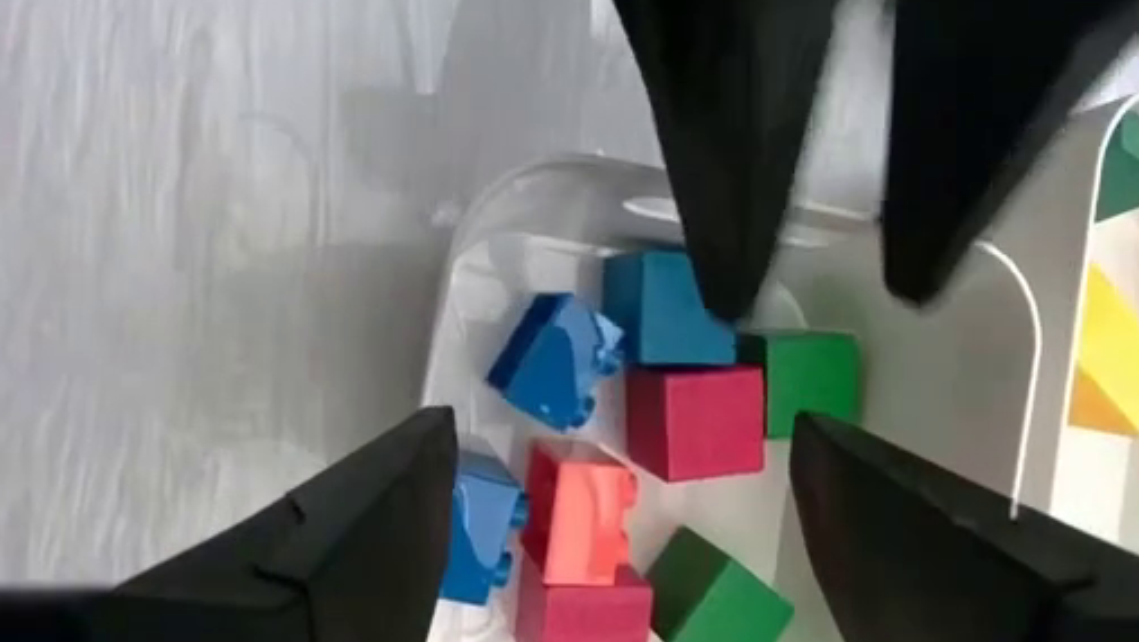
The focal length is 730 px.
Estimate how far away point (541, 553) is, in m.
0.20
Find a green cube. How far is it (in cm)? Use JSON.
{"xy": [719, 611], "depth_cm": 20.6}
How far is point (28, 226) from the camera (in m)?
0.19
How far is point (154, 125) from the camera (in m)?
0.19
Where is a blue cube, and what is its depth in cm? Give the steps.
Pixel: (653, 305)
Opposite edges: (669, 251), (669, 363)
Size in the image = 363 − 251 = 112 px
Actual size ≈ 3.1 cm
Depth = focal length × actual size ÷ size in the image = 730 × 3.1 ÷ 112 = 20.2 cm
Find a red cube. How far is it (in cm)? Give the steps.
Pixel: (692, 406)
Opposite edges: (626, 424), (764, 424)
Size in the image = 764 − 626 = 138 px
Actual size ≈ 4.0 cm
Depth = focal length × actual size ÷ size in the image = 730 × 4.0 ÷ 138 = 21.2 cm
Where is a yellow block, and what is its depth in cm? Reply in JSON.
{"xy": [1128, 370], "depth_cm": 24.2}
